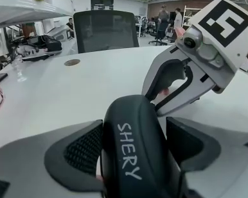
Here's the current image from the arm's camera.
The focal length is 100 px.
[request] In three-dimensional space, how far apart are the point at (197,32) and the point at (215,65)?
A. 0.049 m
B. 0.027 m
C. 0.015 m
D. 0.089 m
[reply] A
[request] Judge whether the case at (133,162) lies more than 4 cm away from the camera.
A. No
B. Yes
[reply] B
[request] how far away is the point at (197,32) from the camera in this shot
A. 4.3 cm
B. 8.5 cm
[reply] B
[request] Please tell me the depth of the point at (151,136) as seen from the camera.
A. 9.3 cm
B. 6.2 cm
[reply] A
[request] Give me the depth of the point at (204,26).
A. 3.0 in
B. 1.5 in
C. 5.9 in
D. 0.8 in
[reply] A
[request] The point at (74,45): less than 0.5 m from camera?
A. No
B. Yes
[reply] A
